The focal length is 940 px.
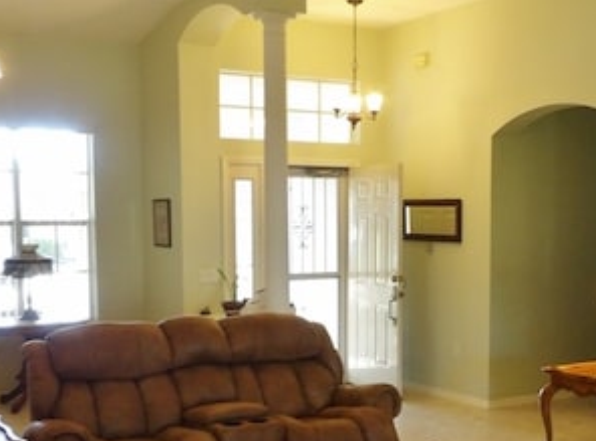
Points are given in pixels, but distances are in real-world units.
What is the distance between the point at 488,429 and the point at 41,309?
13.1ft

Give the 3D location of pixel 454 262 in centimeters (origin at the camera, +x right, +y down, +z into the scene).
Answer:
(129, 35, 766)

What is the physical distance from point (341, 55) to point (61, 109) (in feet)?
8.01

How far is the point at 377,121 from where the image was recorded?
849cm

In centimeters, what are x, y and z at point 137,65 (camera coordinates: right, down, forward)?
(-140, -135, 862)

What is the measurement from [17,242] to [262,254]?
2.10 meters

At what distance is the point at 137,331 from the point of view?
4834 millimetres

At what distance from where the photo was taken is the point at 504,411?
715cm

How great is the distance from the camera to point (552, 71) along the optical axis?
6676 mm

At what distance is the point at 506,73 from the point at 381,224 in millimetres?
1597

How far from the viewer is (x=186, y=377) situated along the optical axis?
4.82 metres

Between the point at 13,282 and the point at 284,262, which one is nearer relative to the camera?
the point at 284,262

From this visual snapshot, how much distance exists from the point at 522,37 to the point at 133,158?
141 inches

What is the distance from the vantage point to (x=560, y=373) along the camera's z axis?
5.48m

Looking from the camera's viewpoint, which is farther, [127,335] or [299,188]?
[299,188]

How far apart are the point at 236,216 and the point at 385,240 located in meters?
1.24

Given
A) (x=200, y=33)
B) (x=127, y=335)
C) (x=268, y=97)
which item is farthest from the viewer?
(x=200, y=33)

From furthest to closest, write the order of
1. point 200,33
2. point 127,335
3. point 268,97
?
point 200,33
point 268,97
point 127,335

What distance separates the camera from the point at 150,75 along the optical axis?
8.38 metres

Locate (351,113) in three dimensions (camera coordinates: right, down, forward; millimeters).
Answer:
(416, -812, 7302)

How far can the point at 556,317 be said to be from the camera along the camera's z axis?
7.58 m

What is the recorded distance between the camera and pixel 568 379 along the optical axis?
5.42m

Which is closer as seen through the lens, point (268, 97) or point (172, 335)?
point (172, 335)
